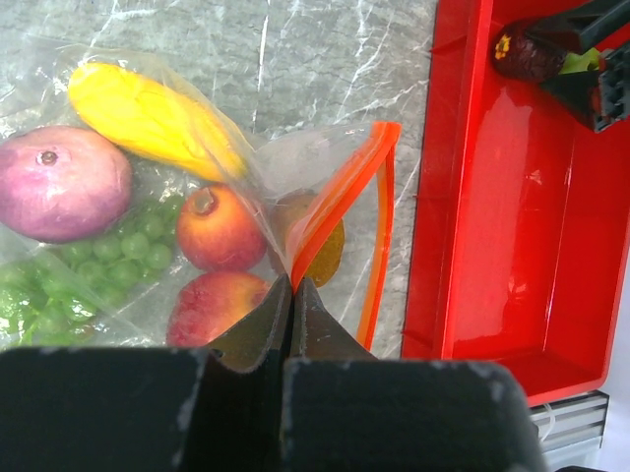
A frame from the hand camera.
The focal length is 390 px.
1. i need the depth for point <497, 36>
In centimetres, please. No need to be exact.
40 cm
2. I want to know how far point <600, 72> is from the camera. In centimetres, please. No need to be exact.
33 cm
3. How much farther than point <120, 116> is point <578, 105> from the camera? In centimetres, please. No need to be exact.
15 cm
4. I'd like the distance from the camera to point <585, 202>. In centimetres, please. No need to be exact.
49 cm
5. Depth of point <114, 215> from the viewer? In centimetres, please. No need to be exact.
25 cm
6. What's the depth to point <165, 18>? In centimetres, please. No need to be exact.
28 cm
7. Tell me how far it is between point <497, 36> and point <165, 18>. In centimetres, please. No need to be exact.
33 cm
